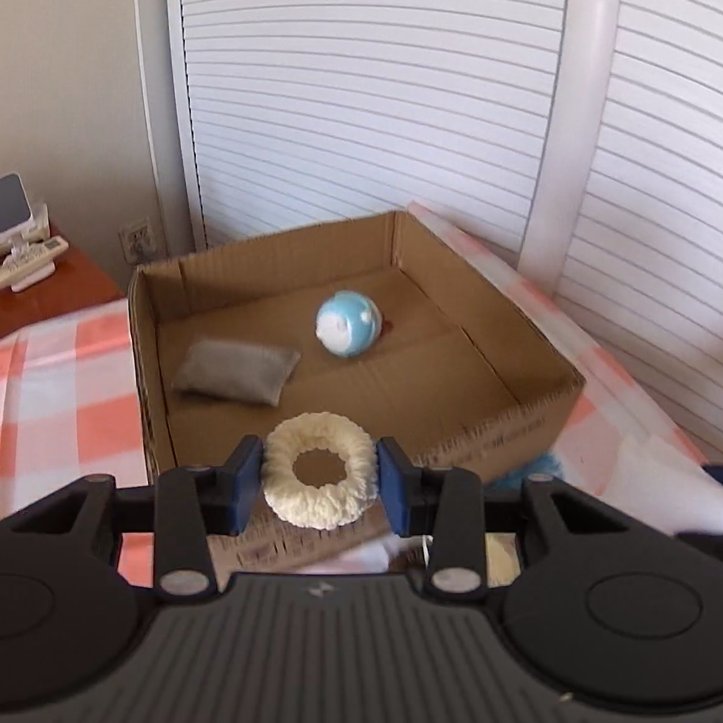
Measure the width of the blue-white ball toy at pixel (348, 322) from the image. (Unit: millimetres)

48

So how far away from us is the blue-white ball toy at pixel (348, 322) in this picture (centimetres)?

33.2

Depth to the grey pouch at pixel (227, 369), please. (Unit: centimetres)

32.4

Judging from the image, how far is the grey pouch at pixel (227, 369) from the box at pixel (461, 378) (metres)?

0.172

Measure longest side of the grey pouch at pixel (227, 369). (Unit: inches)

3.0

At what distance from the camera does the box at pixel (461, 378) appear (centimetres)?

33.3

